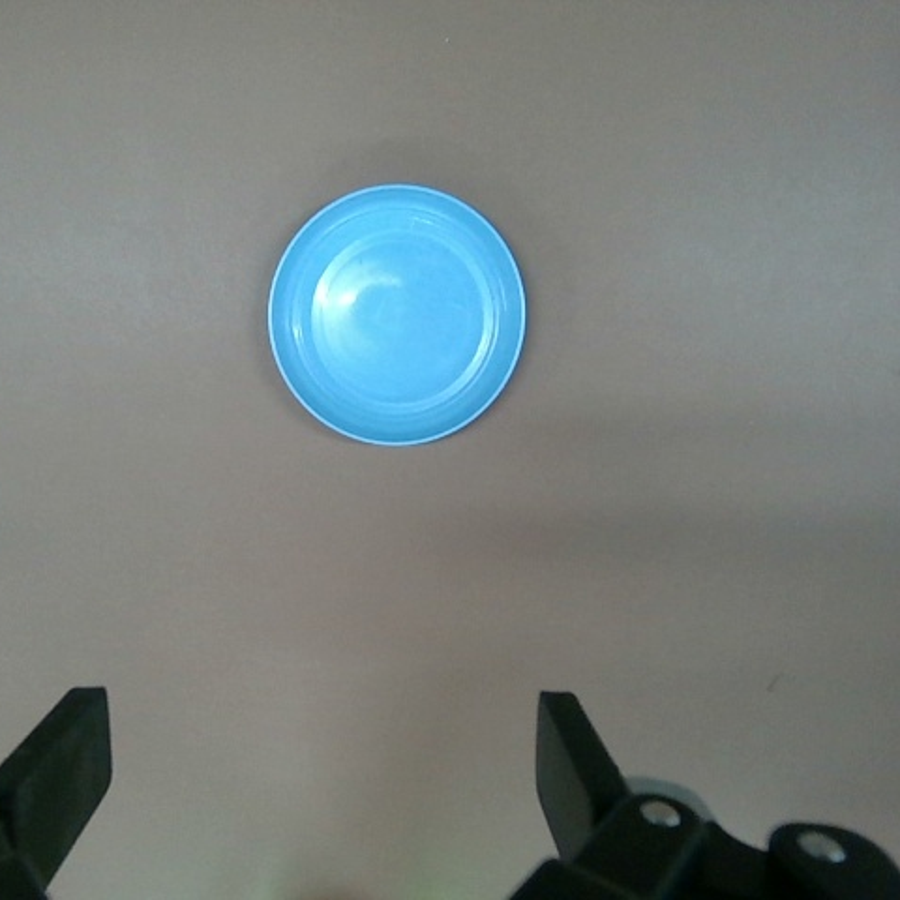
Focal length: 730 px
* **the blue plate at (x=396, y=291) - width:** 7.8 inches
